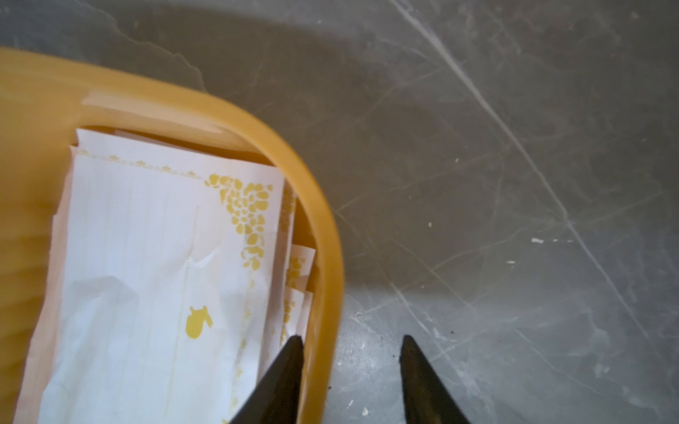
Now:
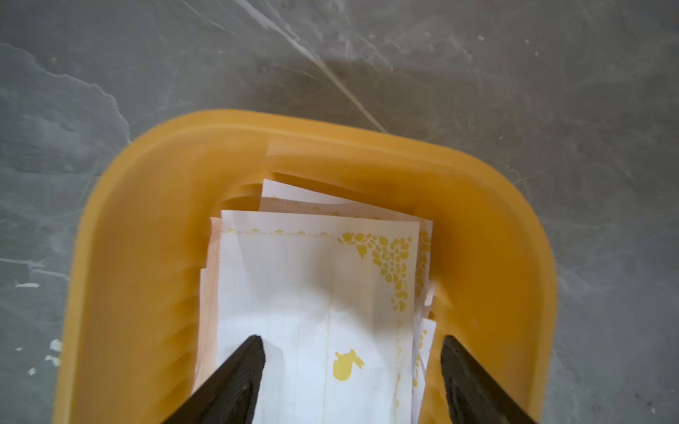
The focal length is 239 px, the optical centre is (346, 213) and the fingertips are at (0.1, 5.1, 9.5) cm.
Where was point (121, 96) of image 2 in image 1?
[206, 70]
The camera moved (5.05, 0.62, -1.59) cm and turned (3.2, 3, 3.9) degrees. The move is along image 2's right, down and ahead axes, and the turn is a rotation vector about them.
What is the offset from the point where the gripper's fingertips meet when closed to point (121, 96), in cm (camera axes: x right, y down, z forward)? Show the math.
Match in image 1: (206, 70)
Lens distortion: small
With the camera's turn undone = (206, 70) rotated by (-3.2, -3, -3.9) degrees = (184, 93)
Parallax in x = 184 - 121 = 63 px
Pixels from centre = 184 - 346 = -162 px
Depth = (focal length * move right - pixels from centre * move ahead) / parallax = (239 * 5.05 - (-162) * (-1.59)) / 63 = (1206.95 - 257.58) / 63 = 949.37 / 63 = 15.1 cm
Right of the camera: about -14.3 cm
Down from the camera: about -6.9 cm
From the fingertips = (right, down, depth) - fingertips = (-14.3, -6.9, 15.1) - (0.1, 5.1, 9.5) = (-14.4, -12.0, 5.6) cm
Between the fingers? no
